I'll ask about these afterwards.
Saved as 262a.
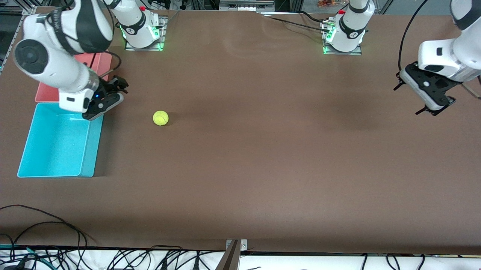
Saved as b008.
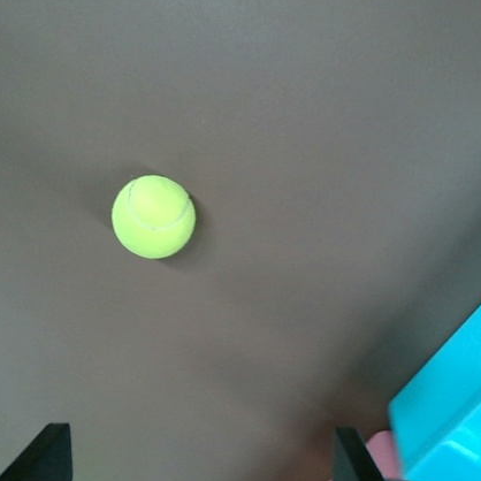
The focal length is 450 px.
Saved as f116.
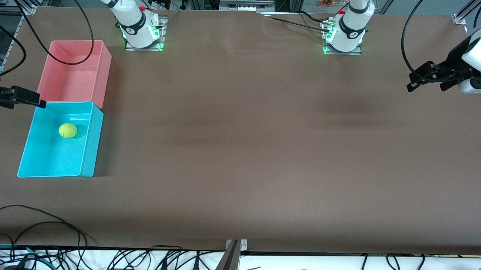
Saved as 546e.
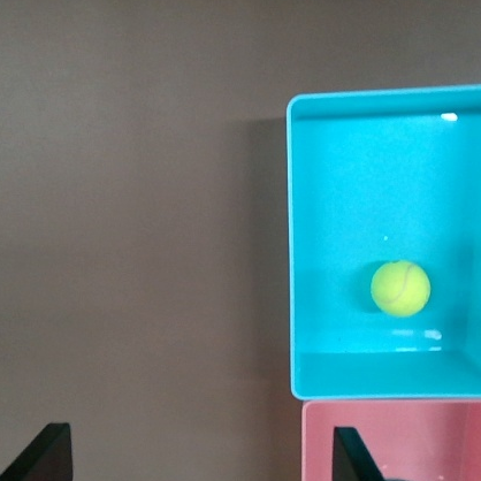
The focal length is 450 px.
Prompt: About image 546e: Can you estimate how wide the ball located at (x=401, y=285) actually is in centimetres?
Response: ~6.7 centimetres

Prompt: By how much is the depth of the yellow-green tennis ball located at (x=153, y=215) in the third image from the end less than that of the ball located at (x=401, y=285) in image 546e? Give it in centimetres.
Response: 15.7 centimetres

